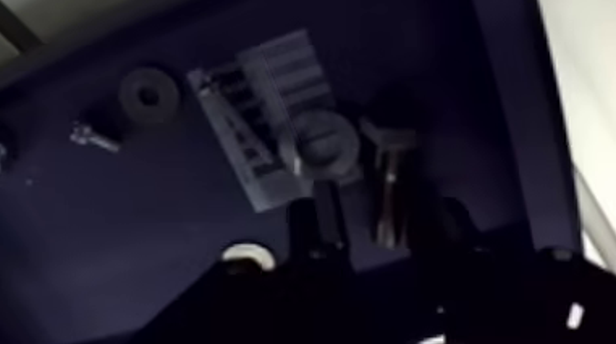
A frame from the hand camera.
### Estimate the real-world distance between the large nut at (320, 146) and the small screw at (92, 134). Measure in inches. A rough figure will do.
That's roughly 3 inches.

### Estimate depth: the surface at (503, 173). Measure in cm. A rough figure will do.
The camera is 19 centimeters from the surface at (503, 173).

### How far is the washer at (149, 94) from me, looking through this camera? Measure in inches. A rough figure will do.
7 inches or so.

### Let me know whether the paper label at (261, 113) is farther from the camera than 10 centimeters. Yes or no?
Yes.

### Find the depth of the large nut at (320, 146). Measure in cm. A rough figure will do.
18 centimeters or so.

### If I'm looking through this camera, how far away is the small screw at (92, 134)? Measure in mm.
172 millimeters, roughly.

